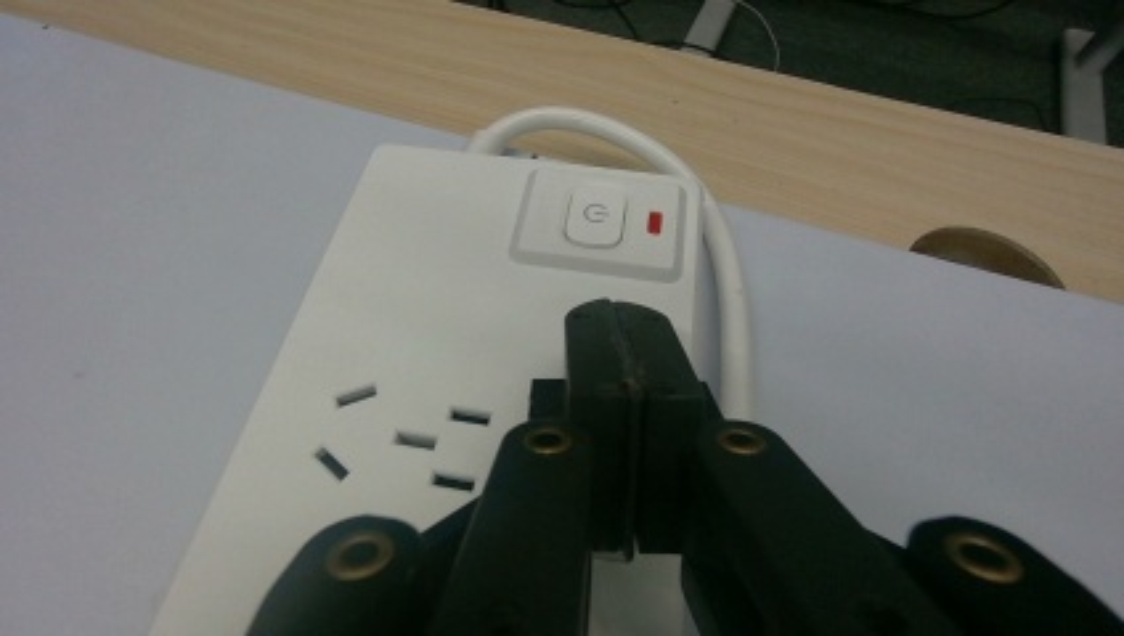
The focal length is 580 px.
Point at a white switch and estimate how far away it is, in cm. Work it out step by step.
Pixel: (595, 218)
Edges: (568, 215), (624, 215)
Apparent size = 624 − 568 = 56 px
True size ≈ 1.3 cm
Distance = focal length × true size / apparent size = 580 × 1.3 / 56 = 13.5 cm
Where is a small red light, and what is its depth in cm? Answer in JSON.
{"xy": [653, 215], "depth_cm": 13.4}
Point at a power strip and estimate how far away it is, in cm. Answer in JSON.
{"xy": [481, 242], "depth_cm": 13.2}
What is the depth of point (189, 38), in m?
0.245
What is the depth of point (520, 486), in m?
0.064
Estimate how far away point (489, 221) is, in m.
0.136
